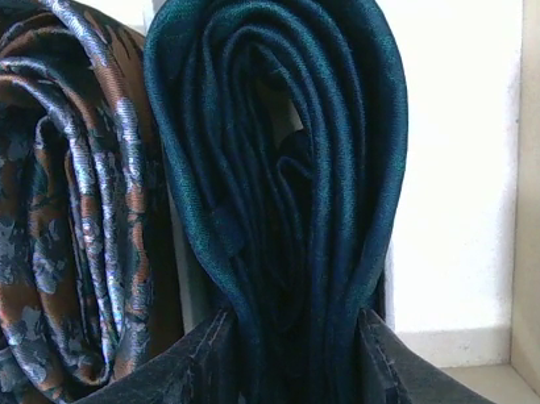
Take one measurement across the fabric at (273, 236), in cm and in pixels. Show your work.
Real size ≈ 4.8 cm
Opposite edges: (195, 254), (393, 210)
Apparent size = √((393 - 195)² + (254 - 210)²) = 203 px
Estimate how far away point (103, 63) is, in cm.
10.9
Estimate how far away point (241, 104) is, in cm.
13.2
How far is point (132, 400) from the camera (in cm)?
8.1
